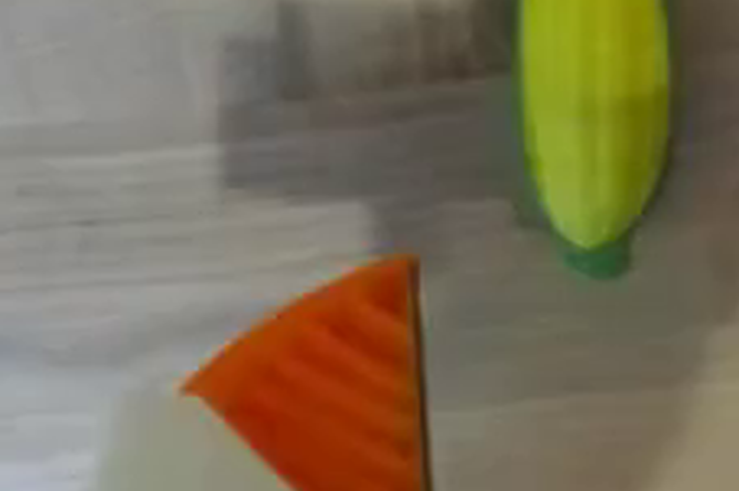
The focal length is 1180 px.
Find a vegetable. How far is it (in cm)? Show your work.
Pixel: (594, 53)
Endpoints: (515, 65), (672, 65)
Apparent size = 672 − 515 = 157 px
Real size ≈ 3.4 cm
Depth = focal length × real size ÷ apparent size = 1180 × 3.4 ÷ 157 = 25.6 cm
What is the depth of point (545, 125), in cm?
26.2
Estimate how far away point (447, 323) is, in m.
0.309
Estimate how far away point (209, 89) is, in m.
0.280
